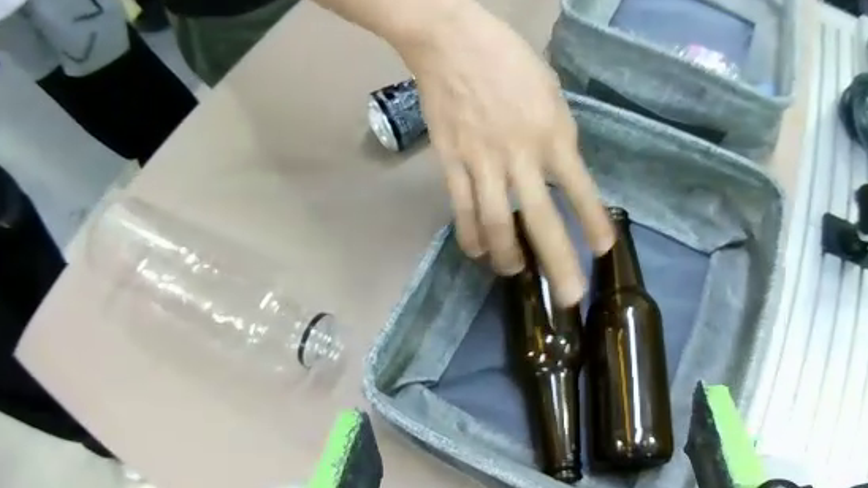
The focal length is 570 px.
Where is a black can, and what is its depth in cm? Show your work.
Location: (396, 118)
Edge pixels: (388, 86), (403, 152)
Size in the image = sqrt((403 - 388)^2 + (152 - 86)^2) = 68 px
True size: about 6.1 cm
Distance = focal length * true size / size in the image = 570 * 6.1 / 68 = 51.1 cm
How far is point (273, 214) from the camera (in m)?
0.501
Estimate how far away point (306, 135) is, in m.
0.544
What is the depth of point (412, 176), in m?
0.506
